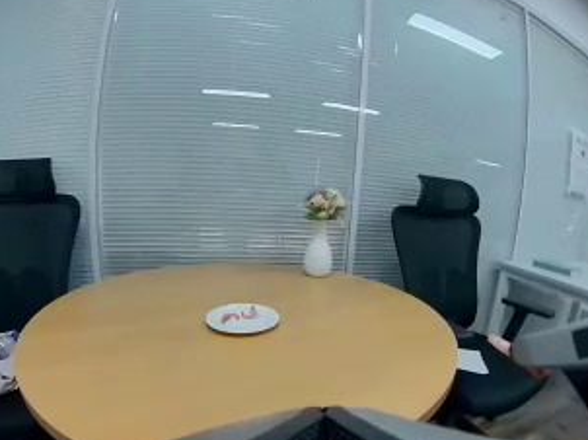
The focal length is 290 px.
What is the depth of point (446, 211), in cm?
117.6
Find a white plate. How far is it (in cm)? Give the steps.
Position in the image: (230, 318)
Edge pixels: (205, 319), (279, 319)
Apparent span = 279 - 205 = 74 px
True span ≈ 15.5 cm
Depth = focal length · true span / apparent span = 290 · 15.5 / 74 = 60.7 cm
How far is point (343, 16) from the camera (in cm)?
107.4
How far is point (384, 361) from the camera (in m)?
0.483
